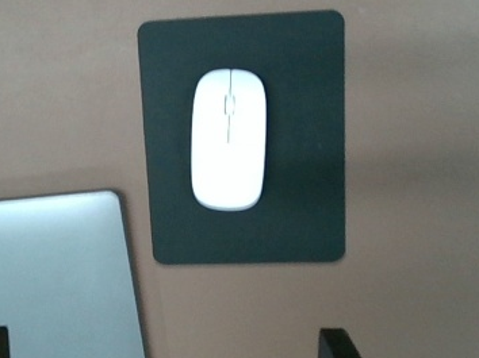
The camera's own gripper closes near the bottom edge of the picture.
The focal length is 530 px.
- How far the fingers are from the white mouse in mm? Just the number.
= 262
